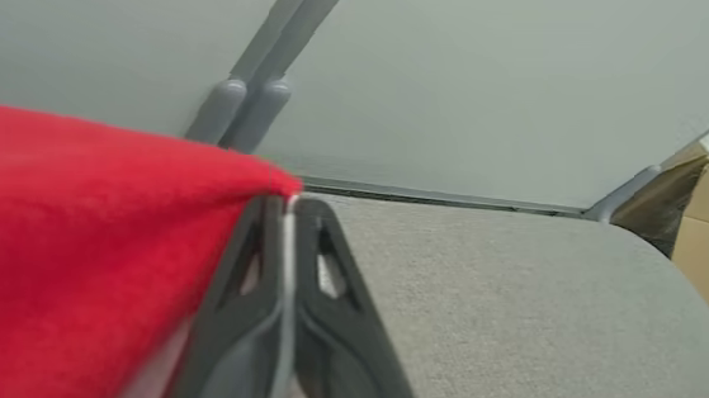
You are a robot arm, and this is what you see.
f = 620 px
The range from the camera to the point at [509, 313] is 16.5 inches.
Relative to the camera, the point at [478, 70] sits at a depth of 29.0 inches.
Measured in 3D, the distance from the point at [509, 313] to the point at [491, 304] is 0.6 inches.
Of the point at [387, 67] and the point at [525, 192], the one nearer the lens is the point at [387, 67].
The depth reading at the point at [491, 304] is 16.4 inches.
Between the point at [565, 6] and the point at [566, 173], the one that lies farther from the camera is the point at [566, 173].
